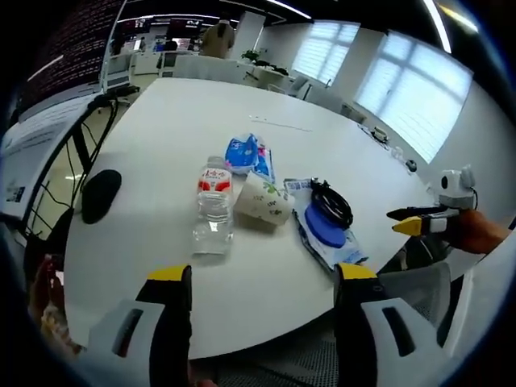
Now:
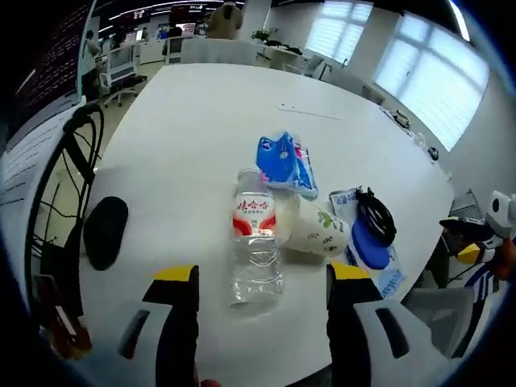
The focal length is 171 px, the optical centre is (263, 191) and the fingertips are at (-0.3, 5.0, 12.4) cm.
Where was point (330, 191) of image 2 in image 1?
[284, 178]
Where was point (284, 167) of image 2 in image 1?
[246, 159]
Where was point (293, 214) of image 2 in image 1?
[243, 183]
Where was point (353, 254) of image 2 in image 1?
[305, 229]
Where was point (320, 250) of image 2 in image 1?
[268, 214]
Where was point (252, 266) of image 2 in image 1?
[209, 222]
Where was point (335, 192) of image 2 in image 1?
[289, 179]
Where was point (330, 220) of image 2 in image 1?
[274, 189]
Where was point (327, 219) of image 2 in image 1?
[271, 188]
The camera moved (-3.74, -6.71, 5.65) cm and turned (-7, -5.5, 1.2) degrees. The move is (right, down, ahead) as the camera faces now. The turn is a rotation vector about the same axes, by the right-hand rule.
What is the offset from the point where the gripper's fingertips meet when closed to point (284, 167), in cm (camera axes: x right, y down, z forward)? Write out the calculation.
Same point in image 1: (246, 159)
Lens distortion: small
Corrected for the turn = (246, 159) rotated by (7, 5.5, -1.2) degrees = (261, 137)
Shift in y = 137 - 167 = -30 px
Pixels from centre = 137 - 191 = -54 px
Depth = (focal length × move down - pixels from centre × move ahead) / shift = (171 × (-6.71) - (-54) × 5.65) / (-30) = (-1147.41 - (-305.1)) / (-30) = -842.31 / (-30) = 28.1 cm
Right of the camera = (x - centre x) × depth / focal length = (284 - 263) × 28.1 / 171 = 3.5 cm
Down from the camera = (y - centre y) × depth / focal length = (167 - 191) × 28.1 / 171 = -3.9 cm
From the fingertips = (right, down, depth) - fingertips = (3.5, -3.9, 28.1) - (-0.3, 5.0, 12.4) = (3.8, -8.9, 15.7) cm
Between the fingers? no
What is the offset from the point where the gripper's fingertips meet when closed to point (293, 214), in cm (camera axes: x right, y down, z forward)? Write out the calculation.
Same point in image 1: (243, 183)
Lens distortion: small
Corrected for the turn = (243, 183) rotated by (7, 5.5, -1.2) degrees = (259, 162)
Shift in y = 162 - 214 = -52 px
Pixels from centre = 162 - 191 = -29 px
Depth = (focal length × move down - pixels from centre × move ahead) / shift = (171 × (-6.71) - (-29) × 5.65) / (-52) = (-1147.41 - (-163.85)) / (-52) = -983.56 / (-52) = 18.9 cm
Right of the camera ≈ 3.5 cm
Down from the camera ≈ 2.6 cm
From the fingertips = (right, down, depth) - fingertips = (3.5, 2.6, 18.9) - (-0.3, 5.0, 12.4) = (3.8, -2.4, 6.5) cm
Between the fingers? no
